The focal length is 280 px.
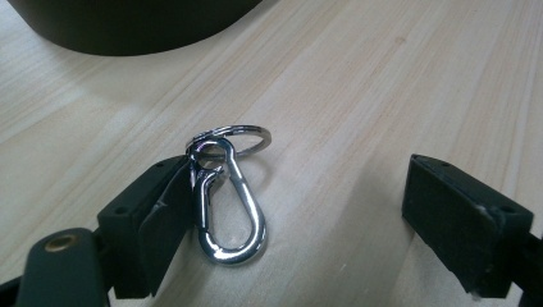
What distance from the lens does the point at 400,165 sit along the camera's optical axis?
11.3cm

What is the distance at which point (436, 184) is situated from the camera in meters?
0.075

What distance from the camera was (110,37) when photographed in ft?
0.431

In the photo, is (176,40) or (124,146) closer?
(124,146)

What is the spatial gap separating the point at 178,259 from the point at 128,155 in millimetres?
48

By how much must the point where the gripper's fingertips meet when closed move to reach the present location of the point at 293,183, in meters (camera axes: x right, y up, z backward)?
(-0.001, -0.004, 0.005)

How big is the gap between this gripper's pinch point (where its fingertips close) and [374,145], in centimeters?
3.6

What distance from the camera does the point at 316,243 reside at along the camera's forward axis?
0.098 meters

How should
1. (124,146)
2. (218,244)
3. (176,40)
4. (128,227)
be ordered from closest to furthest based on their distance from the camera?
(128,227)
(218,244)
(124,146)
(176,40)

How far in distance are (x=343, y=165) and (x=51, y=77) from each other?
0.144 m

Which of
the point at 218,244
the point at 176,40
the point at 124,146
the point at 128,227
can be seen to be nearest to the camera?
the point at 128,227

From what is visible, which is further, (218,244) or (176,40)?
(176,40)

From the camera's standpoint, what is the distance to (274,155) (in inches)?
4.52

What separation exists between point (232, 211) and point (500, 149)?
11.5 cm

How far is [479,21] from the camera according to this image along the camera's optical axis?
159 mm

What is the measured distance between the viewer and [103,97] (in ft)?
0.420

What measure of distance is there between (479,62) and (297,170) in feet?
0.381

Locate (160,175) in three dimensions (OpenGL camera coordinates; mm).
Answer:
(-30, -6, -75)

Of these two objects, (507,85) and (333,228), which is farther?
(507,85)

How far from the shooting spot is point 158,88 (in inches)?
5.16

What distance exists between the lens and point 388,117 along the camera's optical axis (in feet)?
0.410

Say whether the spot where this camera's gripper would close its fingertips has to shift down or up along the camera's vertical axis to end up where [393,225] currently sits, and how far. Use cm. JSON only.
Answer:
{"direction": "down", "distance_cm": 1.9}

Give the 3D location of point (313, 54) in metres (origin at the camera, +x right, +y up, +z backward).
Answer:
(0.021, 0.052, -0.144)

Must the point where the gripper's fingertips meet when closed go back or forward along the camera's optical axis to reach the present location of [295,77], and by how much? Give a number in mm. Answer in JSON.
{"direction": "forward", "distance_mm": 22}

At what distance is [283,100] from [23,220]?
4.38 inches

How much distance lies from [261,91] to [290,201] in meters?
0.055

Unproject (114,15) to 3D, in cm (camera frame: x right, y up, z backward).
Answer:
(-7.0, 6.1, -12.2)
